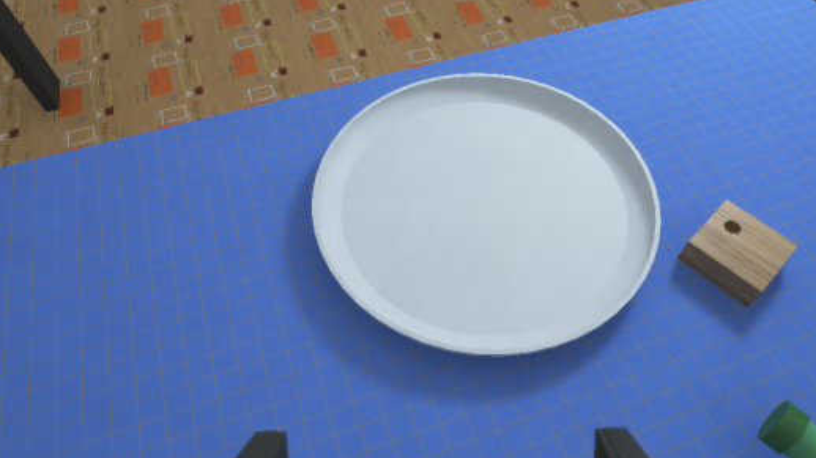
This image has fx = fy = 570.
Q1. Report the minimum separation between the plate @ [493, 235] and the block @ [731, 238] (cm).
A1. ~2.1 cm

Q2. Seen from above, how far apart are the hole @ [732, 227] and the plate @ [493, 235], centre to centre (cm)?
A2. ~19.4 cm

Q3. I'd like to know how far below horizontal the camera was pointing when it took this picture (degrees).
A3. ~56 deg

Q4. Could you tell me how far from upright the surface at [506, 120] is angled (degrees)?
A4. ~90 deg

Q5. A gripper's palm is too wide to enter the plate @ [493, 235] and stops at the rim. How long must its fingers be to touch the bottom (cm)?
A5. ~1.7 cm

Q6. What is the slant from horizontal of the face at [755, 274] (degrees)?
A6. ~1 deg

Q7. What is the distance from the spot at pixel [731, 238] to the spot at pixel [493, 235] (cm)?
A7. ~18.2 cm

